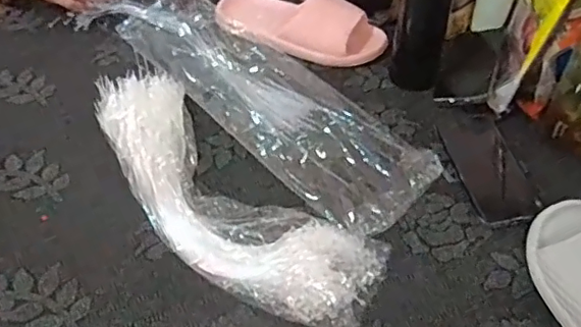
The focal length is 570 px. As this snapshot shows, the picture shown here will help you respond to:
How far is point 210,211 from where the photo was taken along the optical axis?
1.995 ft

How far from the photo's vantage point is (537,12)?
672 millimetres

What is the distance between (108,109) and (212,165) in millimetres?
148

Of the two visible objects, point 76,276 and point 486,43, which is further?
point 486,43

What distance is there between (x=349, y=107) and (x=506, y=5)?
285 millimetres

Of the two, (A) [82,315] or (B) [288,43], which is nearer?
(A) [82,315]

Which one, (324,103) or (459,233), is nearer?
(459,233)

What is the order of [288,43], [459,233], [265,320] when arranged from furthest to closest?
[288,43]
[459,233]
[265,320]

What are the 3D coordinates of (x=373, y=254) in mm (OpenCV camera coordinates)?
(83, 89, 570)

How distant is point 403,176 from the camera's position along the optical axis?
659mm

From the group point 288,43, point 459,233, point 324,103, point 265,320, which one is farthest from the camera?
point 288,43

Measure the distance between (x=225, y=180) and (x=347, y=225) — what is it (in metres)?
0.15

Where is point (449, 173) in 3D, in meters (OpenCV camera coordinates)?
(0.186, 0.011, 0.663)

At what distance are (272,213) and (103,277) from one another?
0.582 feet

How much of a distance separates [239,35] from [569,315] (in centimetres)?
55.5

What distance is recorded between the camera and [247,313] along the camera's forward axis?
1.819 ft

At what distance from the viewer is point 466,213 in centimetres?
62.9

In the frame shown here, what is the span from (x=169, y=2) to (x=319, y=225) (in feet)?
1.42

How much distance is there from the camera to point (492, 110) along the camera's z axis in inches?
28.73

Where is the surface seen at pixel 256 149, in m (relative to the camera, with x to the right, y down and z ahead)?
(-0.040, -0.018, 0.692)

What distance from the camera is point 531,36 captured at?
674 mm

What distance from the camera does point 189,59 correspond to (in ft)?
2.57

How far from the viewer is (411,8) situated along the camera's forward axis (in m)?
0.70
